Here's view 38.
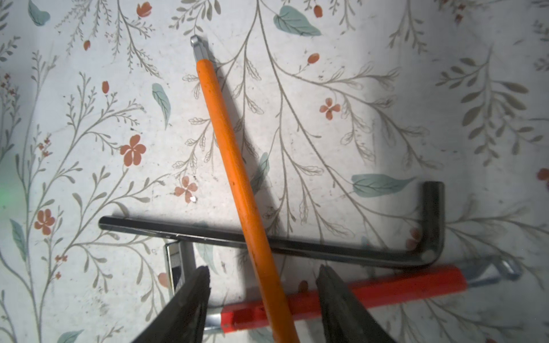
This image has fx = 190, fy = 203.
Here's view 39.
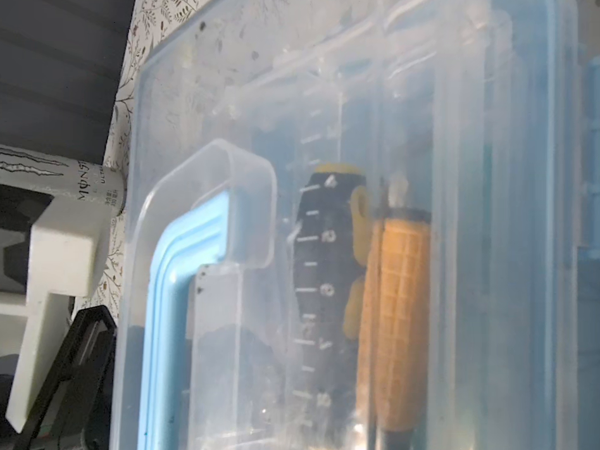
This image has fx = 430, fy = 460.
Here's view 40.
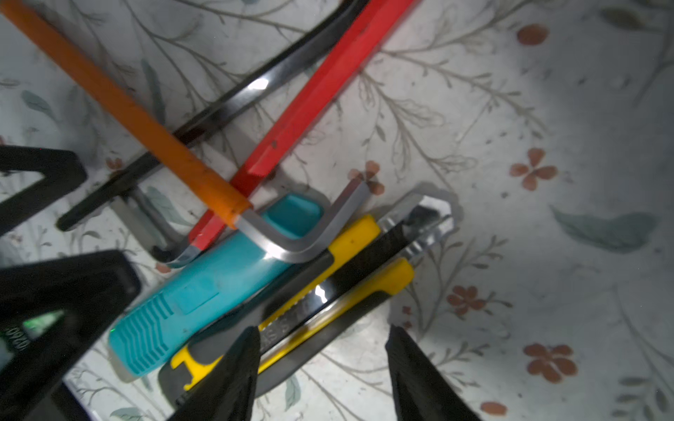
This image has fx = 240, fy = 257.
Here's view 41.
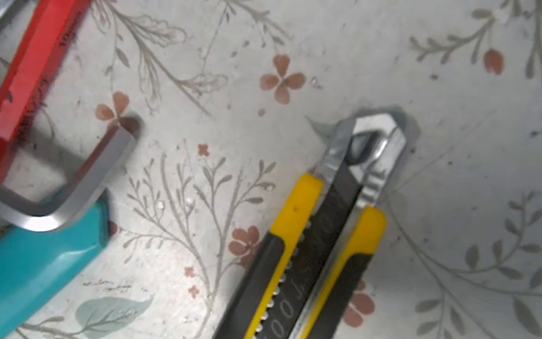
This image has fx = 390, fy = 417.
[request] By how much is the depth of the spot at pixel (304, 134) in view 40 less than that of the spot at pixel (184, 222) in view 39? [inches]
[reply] 1.3 in
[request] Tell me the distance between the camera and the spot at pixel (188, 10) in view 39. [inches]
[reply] 19.0 in
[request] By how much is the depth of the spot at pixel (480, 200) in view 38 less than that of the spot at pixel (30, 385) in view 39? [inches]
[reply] 3.8 in
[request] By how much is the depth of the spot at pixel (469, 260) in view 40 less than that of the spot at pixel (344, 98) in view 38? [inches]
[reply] 1.2 in
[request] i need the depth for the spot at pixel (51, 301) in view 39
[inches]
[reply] 7.5 in
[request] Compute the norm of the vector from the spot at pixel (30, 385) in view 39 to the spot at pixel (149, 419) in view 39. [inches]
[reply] 3.8 in
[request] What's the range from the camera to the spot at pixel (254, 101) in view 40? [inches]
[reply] 3.8 in
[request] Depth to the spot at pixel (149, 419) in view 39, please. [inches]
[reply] 5.3 in
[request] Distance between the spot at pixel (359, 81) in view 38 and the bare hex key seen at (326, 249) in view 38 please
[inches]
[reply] 3.9 in
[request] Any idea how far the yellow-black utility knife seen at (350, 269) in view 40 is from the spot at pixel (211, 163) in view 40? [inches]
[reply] 3.1 in
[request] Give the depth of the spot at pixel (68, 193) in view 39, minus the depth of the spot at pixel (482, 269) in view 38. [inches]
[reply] 16.8 in
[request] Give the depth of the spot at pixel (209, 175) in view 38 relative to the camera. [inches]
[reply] 4.9 in
